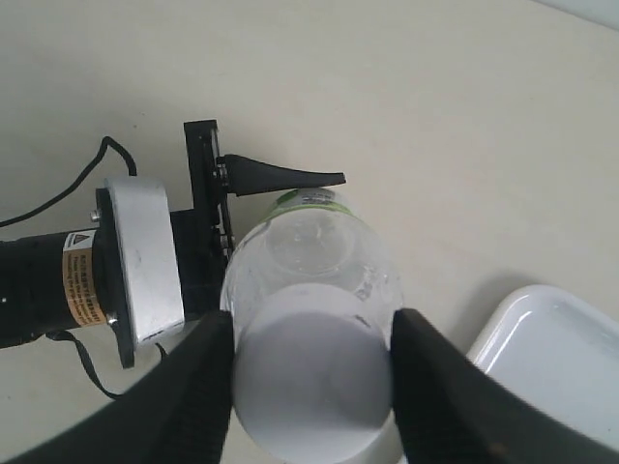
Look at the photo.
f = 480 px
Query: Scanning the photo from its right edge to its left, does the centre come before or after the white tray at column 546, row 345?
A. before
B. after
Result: B.
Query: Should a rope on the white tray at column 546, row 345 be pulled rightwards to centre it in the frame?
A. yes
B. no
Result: B.
